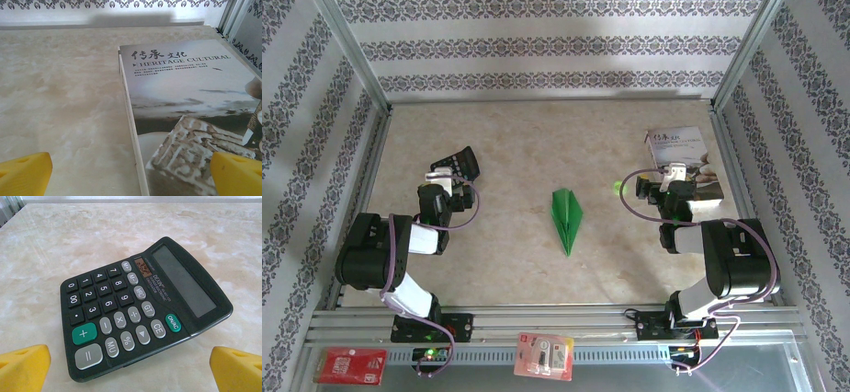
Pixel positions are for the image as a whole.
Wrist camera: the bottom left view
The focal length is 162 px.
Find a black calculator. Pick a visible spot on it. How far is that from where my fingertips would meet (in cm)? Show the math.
Where the fingertips would meet: at (129, 353), depth ≈ 9.4 cm
Black calculator: at (139, 306), depth ≈ 15.4 cm
Ahead = object depth - fingertip depth = 15.4 - 9.4 = 6.0 cm
Right of the fingertips ≈ 1.0 cm
Down from the fingertips ≈ -2.4 cm
Distance = √(ahead² + right² + down²) = √(6.0² + 1.0² + (-2.4)²) = 6.5 cm
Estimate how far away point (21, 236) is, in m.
0.29
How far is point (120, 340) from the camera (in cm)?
13.9
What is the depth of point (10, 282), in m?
0.21
